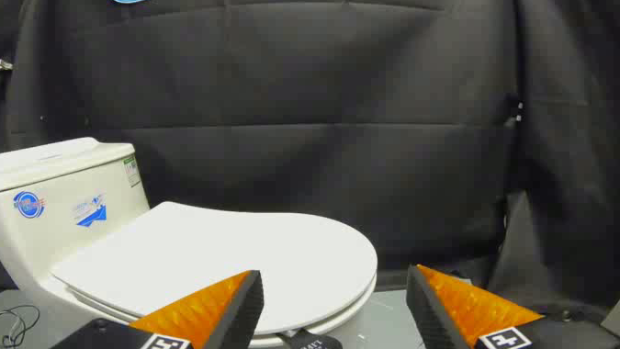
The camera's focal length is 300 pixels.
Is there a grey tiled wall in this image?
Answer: no
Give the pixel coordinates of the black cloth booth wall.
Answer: <327, 109>
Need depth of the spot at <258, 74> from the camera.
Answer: 73.6cm
